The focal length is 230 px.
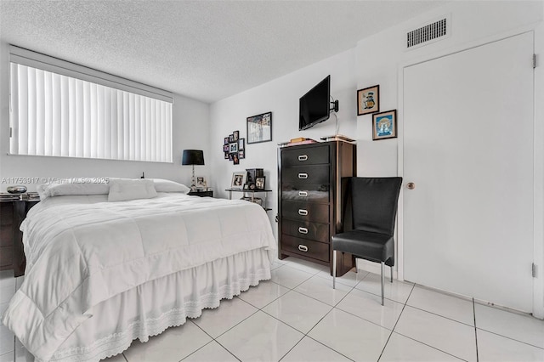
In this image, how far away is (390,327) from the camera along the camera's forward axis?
157 centimetres

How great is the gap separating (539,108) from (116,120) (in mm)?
4707

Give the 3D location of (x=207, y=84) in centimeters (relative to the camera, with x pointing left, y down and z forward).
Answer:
(105, -158, 379)

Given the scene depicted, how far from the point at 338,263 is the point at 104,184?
2861 millimetres

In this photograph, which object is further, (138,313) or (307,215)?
(307,215)

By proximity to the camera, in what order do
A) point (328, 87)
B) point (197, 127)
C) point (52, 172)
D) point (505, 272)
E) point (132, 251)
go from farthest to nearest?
point (197, 127)
point (52, 172)
point (328, 87)
point (505, 272)
point (132, 251)

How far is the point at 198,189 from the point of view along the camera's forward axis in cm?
408

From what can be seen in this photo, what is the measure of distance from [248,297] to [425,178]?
6.44 feet

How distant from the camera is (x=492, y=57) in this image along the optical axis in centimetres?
187

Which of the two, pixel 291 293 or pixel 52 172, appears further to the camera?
pixel 52 172

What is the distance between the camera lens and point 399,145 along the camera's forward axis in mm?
2334

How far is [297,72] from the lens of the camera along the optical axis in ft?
10.9

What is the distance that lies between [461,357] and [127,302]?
196cm

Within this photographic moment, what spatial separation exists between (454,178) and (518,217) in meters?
0.49

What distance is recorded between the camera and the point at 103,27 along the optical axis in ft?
7.63

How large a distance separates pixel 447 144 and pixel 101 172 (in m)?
4.27

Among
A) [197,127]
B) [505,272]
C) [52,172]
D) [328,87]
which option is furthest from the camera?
[197,127]

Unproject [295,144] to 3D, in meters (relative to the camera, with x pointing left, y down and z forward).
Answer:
(-0.28, -0.43, 2.77)

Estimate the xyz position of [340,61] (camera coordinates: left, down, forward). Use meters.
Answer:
(-0.86, -1.50, 2.90)

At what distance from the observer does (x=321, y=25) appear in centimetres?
235

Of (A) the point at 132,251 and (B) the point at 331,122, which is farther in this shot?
(B) the point at 331,122

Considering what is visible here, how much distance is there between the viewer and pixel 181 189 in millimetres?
3428

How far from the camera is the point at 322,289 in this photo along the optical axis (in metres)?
2.14
